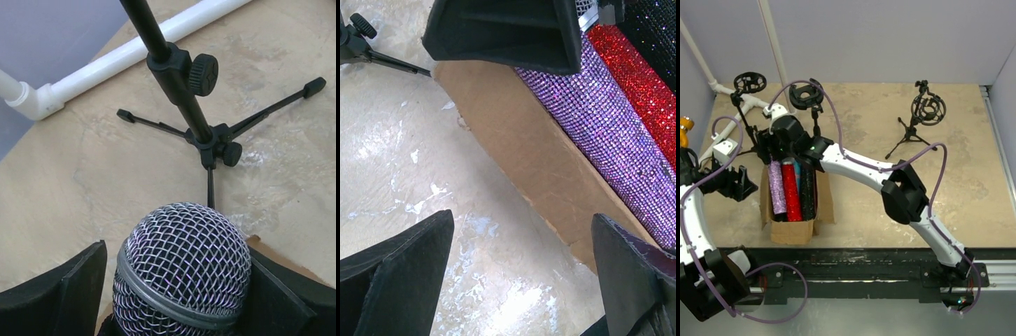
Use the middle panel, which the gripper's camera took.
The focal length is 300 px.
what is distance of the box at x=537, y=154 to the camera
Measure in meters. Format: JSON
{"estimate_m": 0.190}

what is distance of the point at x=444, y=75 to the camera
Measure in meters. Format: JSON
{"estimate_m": 0.215}

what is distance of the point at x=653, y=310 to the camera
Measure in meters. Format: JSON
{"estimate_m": 0.069}

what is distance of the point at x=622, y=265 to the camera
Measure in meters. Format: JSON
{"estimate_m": 0.093}

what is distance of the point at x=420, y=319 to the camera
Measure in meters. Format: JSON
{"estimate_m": 0.109}

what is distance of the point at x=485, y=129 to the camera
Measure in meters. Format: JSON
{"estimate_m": 0.209}

